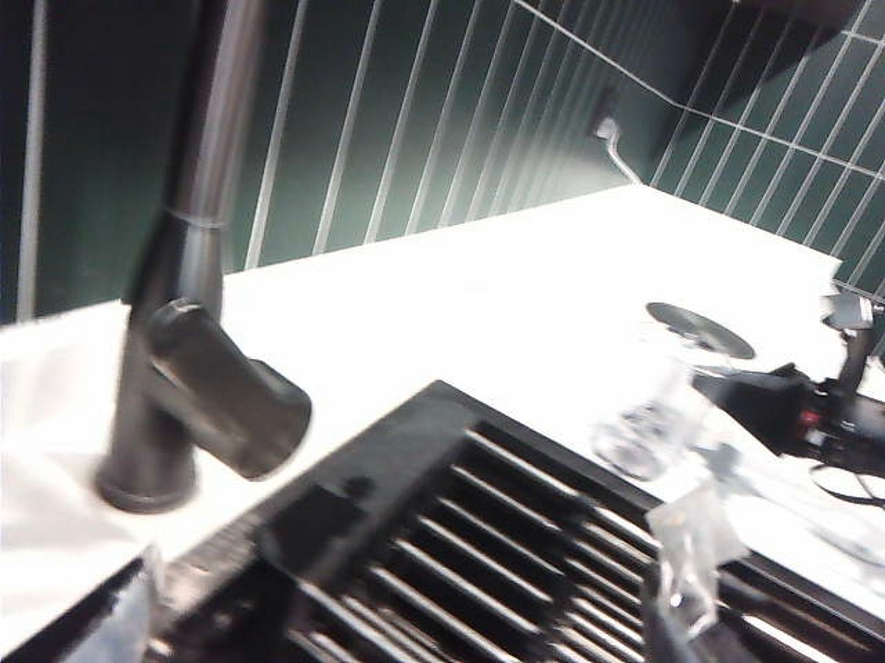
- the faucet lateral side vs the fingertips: left
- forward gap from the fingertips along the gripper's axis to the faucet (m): 0.11
